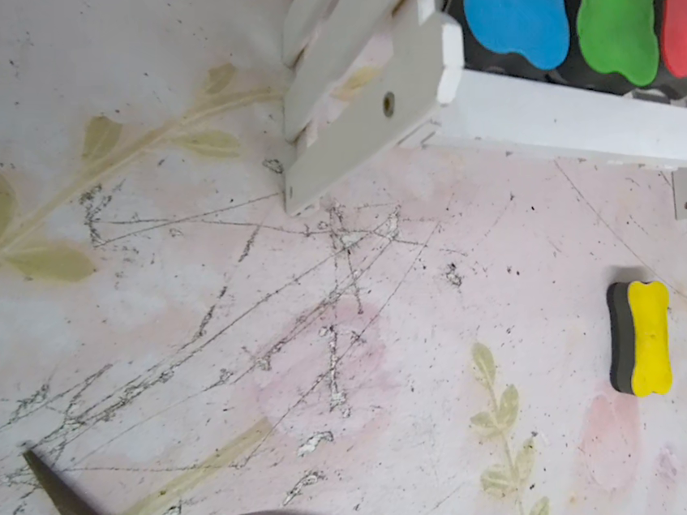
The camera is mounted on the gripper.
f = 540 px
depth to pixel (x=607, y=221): 345 mm
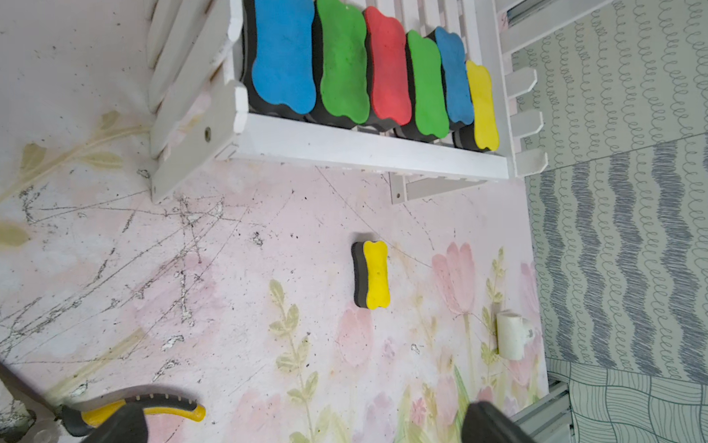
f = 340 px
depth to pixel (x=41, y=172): 206 mm
